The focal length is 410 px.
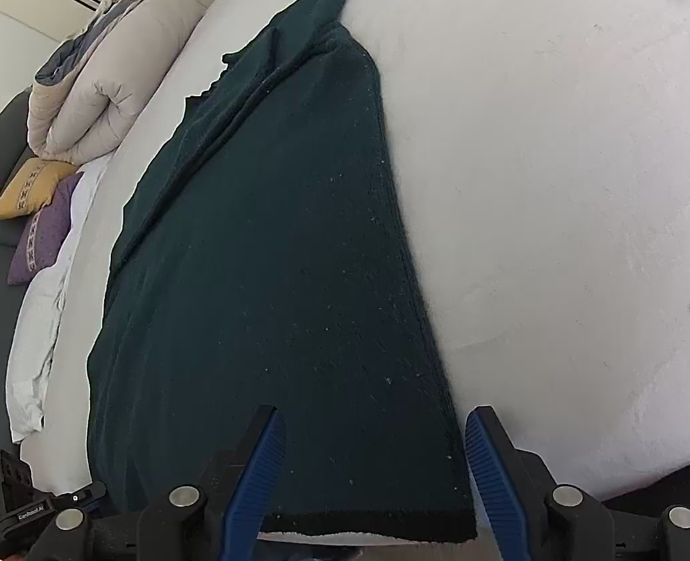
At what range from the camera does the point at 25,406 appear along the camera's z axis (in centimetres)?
89.1

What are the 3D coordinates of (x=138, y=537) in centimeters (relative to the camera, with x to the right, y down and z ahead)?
(-4.0, 4.7, 6.0)

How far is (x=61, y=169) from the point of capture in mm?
1305

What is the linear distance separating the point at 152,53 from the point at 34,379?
1077 millimetres

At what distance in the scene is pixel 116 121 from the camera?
1175 mm

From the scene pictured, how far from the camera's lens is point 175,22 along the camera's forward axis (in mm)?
1215

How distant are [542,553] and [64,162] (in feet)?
5.956

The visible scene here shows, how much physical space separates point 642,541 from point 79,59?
1631 mm

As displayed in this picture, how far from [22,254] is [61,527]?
5.413 ft

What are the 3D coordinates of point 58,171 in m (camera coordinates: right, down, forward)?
(-1.122, -0.446, 1.293)

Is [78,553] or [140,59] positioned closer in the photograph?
[78,553]

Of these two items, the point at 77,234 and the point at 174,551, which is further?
the point at 77,234

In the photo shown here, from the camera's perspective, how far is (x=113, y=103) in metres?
1.142

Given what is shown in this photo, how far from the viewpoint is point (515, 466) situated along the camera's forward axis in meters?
0.080

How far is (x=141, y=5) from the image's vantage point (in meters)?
1.164

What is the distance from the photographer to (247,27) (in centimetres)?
61.3

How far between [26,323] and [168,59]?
98.8cm

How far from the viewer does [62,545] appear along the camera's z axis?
2.10 inches

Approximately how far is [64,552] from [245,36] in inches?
28.19

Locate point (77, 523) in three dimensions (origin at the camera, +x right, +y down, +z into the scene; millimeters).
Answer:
(-57, 48, 61)
